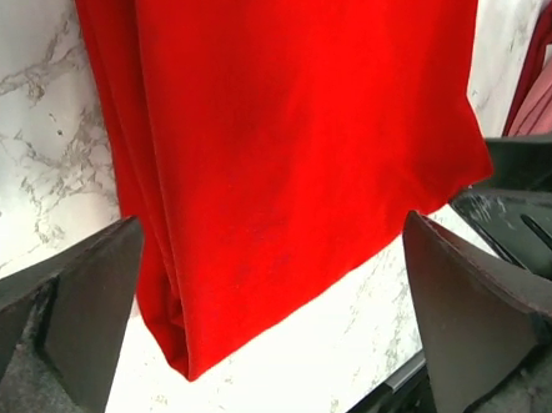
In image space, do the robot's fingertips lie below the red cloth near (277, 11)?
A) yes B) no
A
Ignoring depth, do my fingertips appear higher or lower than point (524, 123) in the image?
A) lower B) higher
A
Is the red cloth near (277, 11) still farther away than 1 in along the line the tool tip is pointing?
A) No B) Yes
B
